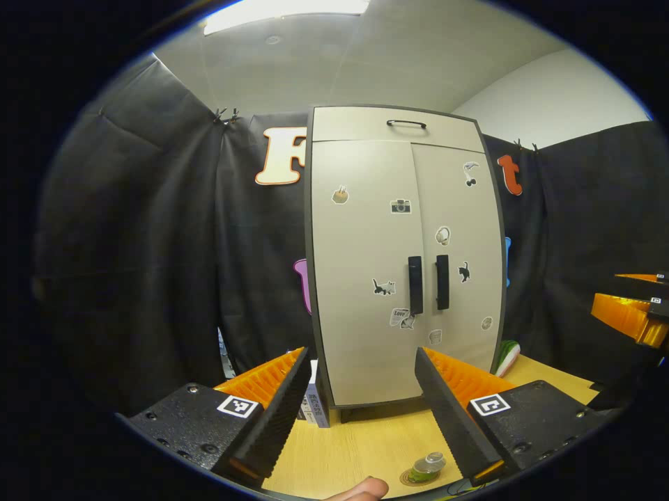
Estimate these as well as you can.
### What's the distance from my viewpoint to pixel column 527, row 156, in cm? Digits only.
76.3

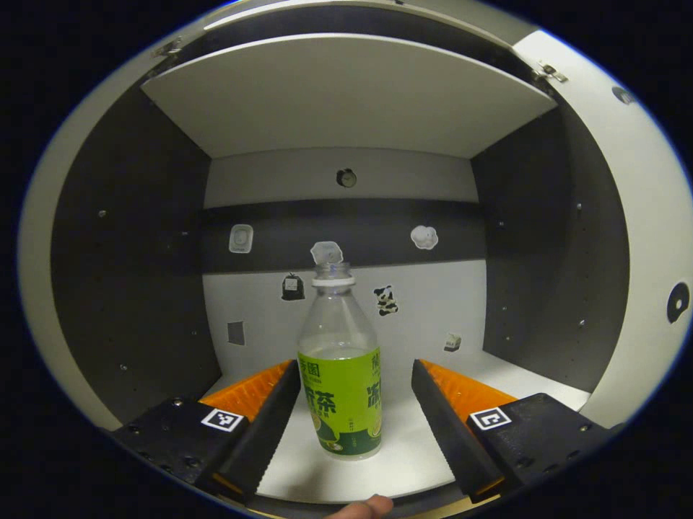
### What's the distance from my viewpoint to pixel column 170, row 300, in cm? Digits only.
21.9

